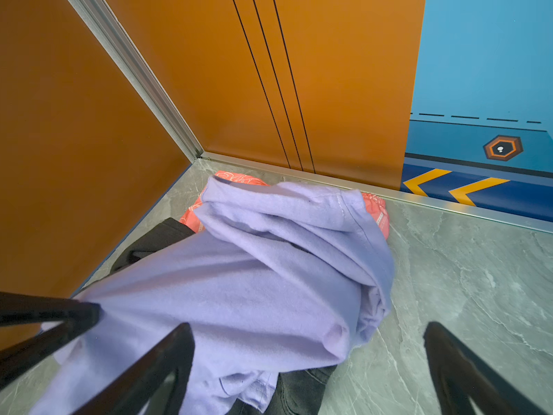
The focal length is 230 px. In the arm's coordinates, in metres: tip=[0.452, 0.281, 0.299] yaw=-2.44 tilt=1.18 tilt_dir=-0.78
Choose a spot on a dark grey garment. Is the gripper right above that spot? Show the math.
Dark grey garment: at (301, 385)
Where the gripper would land: (352, 386)
Gap right in the picture ≈ -0.053 m
Gap up in the picture ≈ -0.002 m
Picture right, in the arm's axes = (cos(yaw), sin(yaw)) = (cos(-2.44), sin(-2.44)) = (-0.764, -0.645)
Picture up, in the arm's axes = (-sin(yaw), cos(yaw)) = (0.645, -0.764)
Move = gap right × picture right + gap up × picture up = -0.053 × (-0.764, -0.645) + (-0.002) × (0.645, -0.764) = (0.039, 0.036) m
Goal = tip + move = (0.452, 0.281) + (0.039, 0.036) = (0.491, 0.317) m
Distance to move = √(0.039² + 0.036²) = 0.053 m
Lined up (within 0.02 m)? 0.053 ≥ 0.02, so no
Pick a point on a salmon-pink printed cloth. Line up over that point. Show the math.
Salmon-pink printed cloth: at (375, 203)
Where the gripper would land: (352, 386)
Gap right in the picture ≈ 0.075 m
Gap up in the picture ≈ 0.250 m
Picture right, in the arm's axes = (cos(yaw), sin(yaw)) = (cos(-2.44), sin(-2.44)) = (-0.764, -0.645)
Picture up, in the arm's axes = (-sin(yaw), cos(yaw)) = (0.645, -0.764)
Move = gap right × picture right + gap up × picture up = 0.075 × (-0.764, -0.645) + 0.250 × (0.645, -0.764) = (0.104, -0.239) m
Goal = tip + move = (0.452, 0.281) + (0.104, -0.239) = (0.556, 0.042) m
Distance to move = √(0.104² + (-0.239)²) = 0.261 m
Lined up before moving (within 0.02 m)? 0.261 ≥ 0.02, so no
